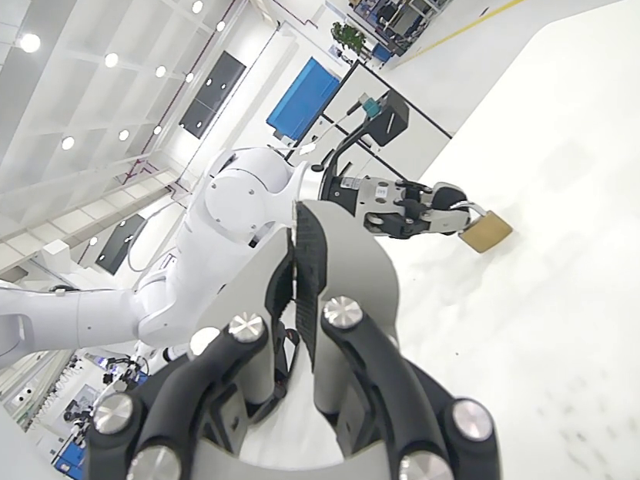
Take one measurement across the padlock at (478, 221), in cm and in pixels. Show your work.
True span: about 3.9 cm
Edges: (464, 240), (488, 211)
Span in the image = sqrt((488 - 464)^2 + (240 - 211)^2) = 38 px
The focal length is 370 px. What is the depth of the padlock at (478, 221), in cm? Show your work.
Distance = focal length * true span / span in the image = 370 * 3.9 / 38 = 38.0 cm
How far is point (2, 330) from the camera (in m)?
0.527
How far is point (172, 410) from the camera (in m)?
0.067
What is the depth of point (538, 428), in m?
0.233
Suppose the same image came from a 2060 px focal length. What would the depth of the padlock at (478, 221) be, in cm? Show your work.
Distance = focal length * true span / span in the image = 2060 * 3.9 / 38 = 211.4 cm
